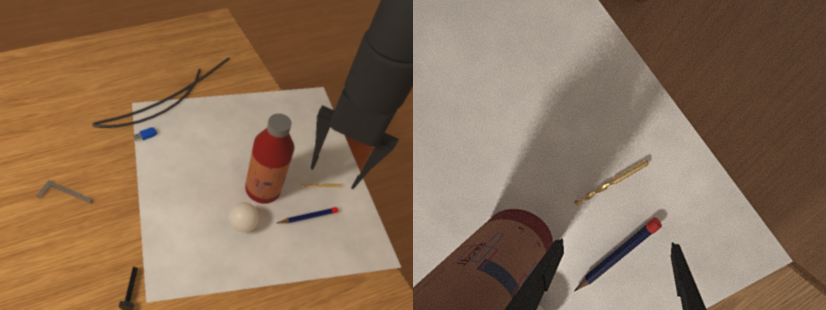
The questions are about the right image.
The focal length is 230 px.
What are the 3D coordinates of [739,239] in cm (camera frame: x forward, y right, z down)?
(18.0, 9.6, 6.8)

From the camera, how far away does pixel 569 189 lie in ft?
0.589

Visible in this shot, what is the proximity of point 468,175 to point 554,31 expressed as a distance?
12.5cm

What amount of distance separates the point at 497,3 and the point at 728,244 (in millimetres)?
235

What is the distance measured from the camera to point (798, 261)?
1.064m

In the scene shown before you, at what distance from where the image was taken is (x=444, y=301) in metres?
0.113

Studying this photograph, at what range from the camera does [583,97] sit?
6.21 inches

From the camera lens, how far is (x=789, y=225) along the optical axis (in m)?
1.012

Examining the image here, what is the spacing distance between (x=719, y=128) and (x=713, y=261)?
821mm

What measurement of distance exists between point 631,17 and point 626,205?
0.841m

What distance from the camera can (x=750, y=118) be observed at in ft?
2.918

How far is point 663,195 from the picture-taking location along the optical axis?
0.571 ft

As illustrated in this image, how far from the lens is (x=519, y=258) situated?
0.153 meters

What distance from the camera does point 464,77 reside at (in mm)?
161

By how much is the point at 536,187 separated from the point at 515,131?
45mm

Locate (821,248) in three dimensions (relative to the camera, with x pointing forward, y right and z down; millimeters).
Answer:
(1033, 950, 442)

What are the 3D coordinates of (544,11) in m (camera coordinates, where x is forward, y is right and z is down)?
(0.144, -0.046, -0.089)

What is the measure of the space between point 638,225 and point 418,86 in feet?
0.606
